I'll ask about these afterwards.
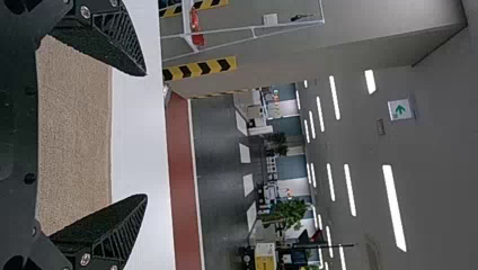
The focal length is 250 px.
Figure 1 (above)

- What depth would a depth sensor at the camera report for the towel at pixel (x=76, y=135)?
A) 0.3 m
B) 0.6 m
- A) 0.3 m
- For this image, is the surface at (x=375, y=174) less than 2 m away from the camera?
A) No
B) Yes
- A) No
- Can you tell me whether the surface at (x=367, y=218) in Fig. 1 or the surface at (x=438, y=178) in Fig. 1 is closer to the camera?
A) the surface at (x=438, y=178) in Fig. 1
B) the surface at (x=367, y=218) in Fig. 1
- A) the surface at (x=438, y=178) in Fig. 1
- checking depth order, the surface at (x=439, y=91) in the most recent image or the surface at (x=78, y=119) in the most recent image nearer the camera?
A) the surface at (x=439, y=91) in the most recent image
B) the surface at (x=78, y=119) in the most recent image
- B) the surface at (x=78, y=119) in the most recent image
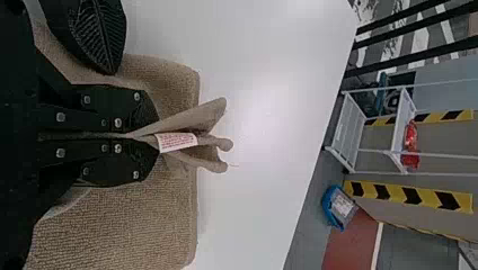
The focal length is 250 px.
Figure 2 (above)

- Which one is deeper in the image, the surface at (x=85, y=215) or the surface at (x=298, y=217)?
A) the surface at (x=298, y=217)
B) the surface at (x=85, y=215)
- A) the surface at (x=298, y=217)
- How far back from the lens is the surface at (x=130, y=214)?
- 0.2 m.
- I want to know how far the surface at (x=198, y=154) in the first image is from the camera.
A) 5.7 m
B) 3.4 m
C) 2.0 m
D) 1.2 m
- B) 3.4 m
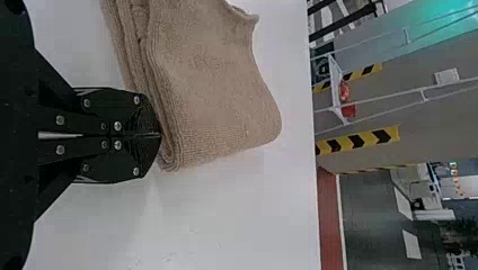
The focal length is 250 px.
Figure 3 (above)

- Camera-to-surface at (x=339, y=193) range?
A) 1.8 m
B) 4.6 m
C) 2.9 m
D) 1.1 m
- C) 2.9 m
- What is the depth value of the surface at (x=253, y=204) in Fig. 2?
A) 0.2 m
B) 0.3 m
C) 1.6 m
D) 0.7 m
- B) 0.3 m
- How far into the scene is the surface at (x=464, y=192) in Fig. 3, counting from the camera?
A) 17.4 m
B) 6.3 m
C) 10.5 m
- C) 10.5 m
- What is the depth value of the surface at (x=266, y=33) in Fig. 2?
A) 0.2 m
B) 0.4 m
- B) 0.4 m
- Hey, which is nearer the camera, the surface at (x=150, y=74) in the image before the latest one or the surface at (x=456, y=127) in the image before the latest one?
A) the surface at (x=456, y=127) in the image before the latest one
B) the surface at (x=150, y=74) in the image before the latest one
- B) the surface at (x=150, y=74) in the image before the latest one
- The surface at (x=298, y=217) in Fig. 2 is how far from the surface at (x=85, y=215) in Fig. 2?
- 0.3 m.
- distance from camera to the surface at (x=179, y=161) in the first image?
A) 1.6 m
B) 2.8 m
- B) 2.8 m
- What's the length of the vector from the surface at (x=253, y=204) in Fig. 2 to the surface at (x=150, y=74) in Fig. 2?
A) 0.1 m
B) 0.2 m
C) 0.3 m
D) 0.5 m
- B) 0.2 m
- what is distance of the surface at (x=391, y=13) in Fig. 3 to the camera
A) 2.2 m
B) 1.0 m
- A) 2.2 m
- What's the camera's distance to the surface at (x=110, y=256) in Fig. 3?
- 0.2 m.
